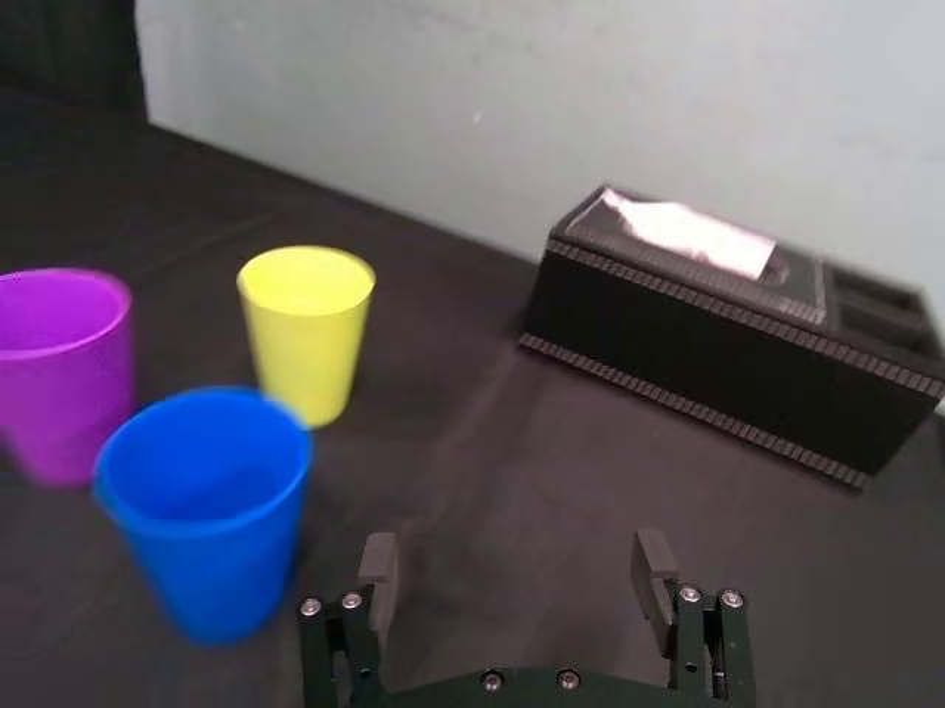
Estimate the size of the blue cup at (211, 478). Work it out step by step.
Real span ≈ 8.5 cm
Opposite edges: (164, 401), (281, 594)
Apparent span = √((281 − 164)² + (594 − 401)²) = 226 px
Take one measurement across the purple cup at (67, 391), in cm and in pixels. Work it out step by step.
Real span ≈ 9.7 cm
Opposite edges: (67, 270), (67, 486)
Apparent span = 486 − 270 = 216 px
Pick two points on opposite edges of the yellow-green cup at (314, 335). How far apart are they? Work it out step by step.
Real span ≈ 5.6 cm
Opposite edges: (246, 320), (360, 346)
Apparent span = √((360 − 246)² + (346 − 320)²) = 117 px
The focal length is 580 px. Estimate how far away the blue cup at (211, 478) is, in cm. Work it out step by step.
Depth = focal length × real span ÷ apparent span = 580 × 8.5 ÷ 226 = 21.8 cm
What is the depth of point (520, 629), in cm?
24.9
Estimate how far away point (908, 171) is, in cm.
60.4
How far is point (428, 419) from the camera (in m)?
0.347
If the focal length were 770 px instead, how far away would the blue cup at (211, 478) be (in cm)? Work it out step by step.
Depth = focal length × real span ÷ apparent span = 770 × 8.5 ÷ 226 = 29.0 cm
